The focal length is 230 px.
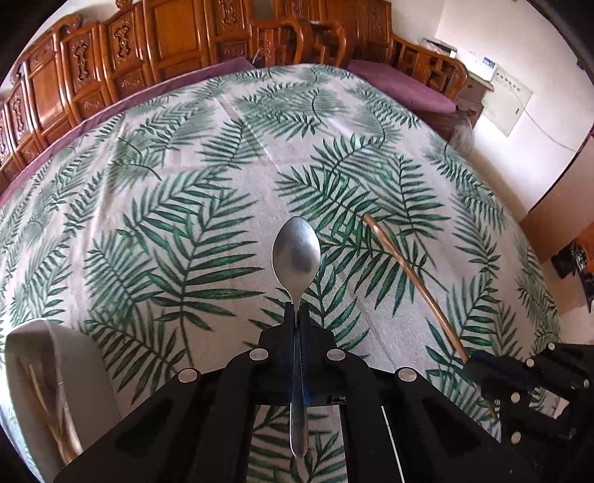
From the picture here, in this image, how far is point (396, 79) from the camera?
2.229ft

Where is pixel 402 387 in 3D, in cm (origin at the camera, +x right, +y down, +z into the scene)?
(3.6, 4.5, 6.1)

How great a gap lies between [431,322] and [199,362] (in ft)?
0.559

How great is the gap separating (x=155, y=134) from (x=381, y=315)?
1.142 feet

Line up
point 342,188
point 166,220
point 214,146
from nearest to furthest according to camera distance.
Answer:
point 166,220 < point 342,188 < point 214,146

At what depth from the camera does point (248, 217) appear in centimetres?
18.3

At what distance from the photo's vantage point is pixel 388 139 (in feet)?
0.858

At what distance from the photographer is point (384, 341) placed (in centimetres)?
14.3

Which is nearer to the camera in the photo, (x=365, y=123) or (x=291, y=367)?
(x=291, y=367)

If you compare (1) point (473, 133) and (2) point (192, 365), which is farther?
(1) point (473, 133)

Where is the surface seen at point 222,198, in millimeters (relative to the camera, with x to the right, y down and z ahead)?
(-66, -48, 192)

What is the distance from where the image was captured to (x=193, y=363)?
0.417 ft

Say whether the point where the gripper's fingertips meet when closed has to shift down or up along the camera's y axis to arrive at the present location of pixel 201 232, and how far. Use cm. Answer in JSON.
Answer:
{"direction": "up", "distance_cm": 5.1}

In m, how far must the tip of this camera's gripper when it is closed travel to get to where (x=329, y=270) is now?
0.048

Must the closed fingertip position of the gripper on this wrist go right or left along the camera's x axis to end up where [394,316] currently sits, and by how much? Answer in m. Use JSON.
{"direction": "right", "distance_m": 0.071}

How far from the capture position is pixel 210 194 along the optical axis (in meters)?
0.194

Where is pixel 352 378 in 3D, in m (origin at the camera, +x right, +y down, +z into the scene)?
(0.019, 0.043, 0.067)

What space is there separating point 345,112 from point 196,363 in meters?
0.353

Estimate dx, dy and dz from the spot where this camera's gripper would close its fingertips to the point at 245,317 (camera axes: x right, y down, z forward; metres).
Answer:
(-0.034, 0.008, 0.015)

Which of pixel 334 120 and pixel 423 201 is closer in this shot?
pixel 423 201

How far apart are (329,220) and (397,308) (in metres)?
0.088

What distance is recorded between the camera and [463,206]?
21.4 centimetres

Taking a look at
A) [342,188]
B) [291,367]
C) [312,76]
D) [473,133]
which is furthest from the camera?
[473,133]

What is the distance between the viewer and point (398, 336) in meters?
0.144

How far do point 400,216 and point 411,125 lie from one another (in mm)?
220

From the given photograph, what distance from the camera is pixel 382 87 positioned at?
1.918 ft

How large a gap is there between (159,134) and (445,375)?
1.362ft
